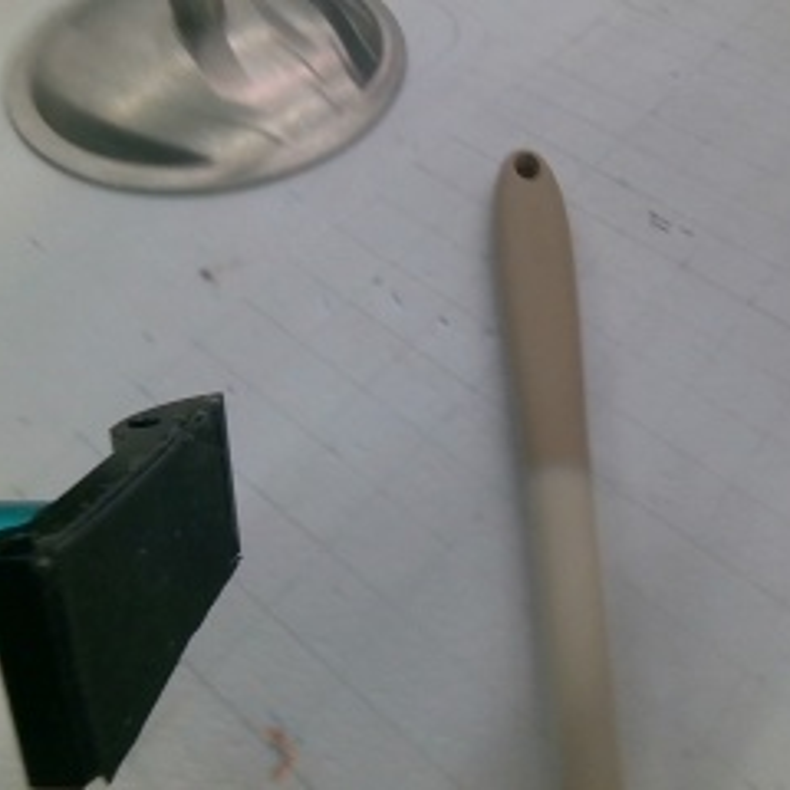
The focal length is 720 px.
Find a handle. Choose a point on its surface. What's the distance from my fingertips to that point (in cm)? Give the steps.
Where the fingertips would meet: pixel (531, 442), depth ≈ 11.4 cm
Handle: pixel (541, 311), depth ≈ 20.4 cm
Forward = object depth − fingertip depth = 20.4 − 11.4 = 9.0 cm
Right of the fingertips ≈ 1.0 cm
Down from the fingertips ≈ -3.1 cm
Distance = √(forward² + right² + down²) = √(9.0² + 1.0² + (-3.1)²) = 9.6 cm
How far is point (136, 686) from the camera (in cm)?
7.2
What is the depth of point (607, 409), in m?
0.200
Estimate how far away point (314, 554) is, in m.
0.176
